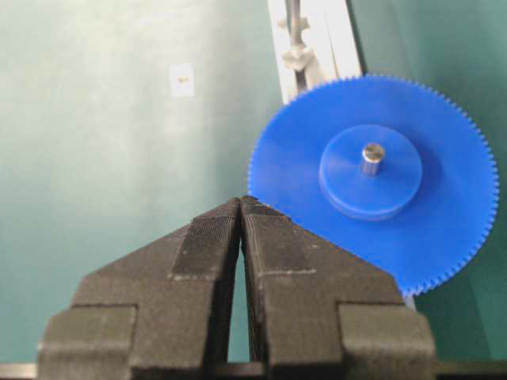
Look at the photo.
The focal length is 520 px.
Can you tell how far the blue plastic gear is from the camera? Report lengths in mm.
302
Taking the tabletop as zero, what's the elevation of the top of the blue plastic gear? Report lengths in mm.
60
